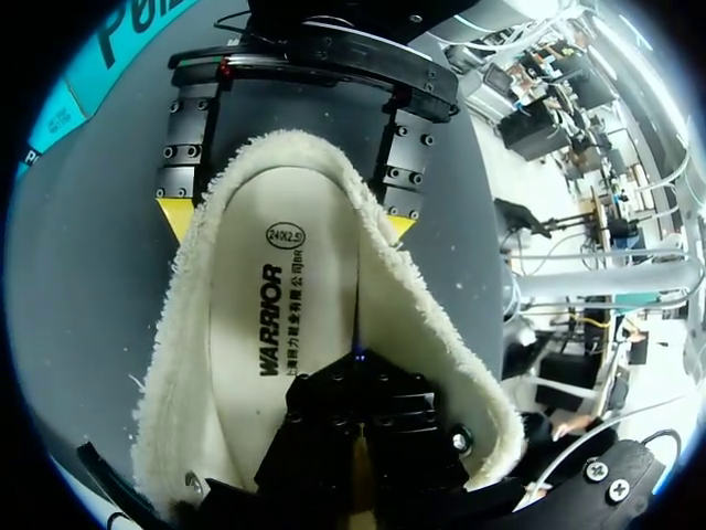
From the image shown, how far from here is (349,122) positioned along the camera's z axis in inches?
5.74

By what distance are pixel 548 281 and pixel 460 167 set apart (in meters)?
0.754

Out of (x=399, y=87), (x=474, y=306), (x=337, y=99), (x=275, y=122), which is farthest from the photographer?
(x=474, y=306)

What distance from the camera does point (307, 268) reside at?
0.342 ft

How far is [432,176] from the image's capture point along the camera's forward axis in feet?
0.566

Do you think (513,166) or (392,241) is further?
(513,166)

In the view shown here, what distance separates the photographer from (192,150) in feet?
0.222

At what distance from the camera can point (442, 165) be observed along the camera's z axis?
0.180 metres

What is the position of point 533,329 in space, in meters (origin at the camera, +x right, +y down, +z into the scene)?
(0.844, 0.283, 0.878)

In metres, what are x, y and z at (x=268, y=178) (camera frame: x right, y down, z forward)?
(-0.043, -0.044, 0.098)

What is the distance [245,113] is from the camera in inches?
4.56

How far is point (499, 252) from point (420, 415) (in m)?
0.195

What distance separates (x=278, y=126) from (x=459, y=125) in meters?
0.193

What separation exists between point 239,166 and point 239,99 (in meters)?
0.082

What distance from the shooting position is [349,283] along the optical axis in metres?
0.111

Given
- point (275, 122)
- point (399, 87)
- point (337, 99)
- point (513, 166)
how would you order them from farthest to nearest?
1. point (513, 166)
2. point (337, 99)
3. point (275, 122)
4. point (399, 87)

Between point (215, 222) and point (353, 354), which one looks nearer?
point (215, 222)

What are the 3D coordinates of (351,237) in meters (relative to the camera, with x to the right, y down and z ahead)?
(-0.004, -0.016, 0.109)

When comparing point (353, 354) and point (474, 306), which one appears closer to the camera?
point (353, 354)

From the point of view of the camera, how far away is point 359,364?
0.097 meters

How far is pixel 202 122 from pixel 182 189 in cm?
2.9

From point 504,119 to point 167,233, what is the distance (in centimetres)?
222.8

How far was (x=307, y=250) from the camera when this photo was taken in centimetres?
10.5
